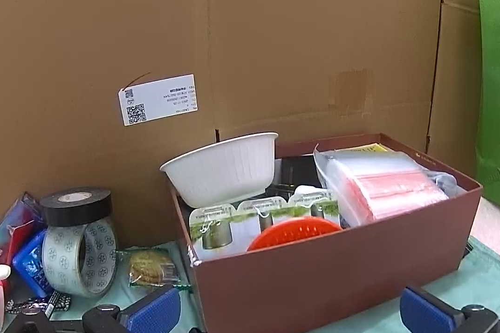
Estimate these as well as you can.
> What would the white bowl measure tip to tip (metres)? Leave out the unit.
0.088
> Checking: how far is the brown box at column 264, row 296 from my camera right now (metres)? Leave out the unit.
0.240
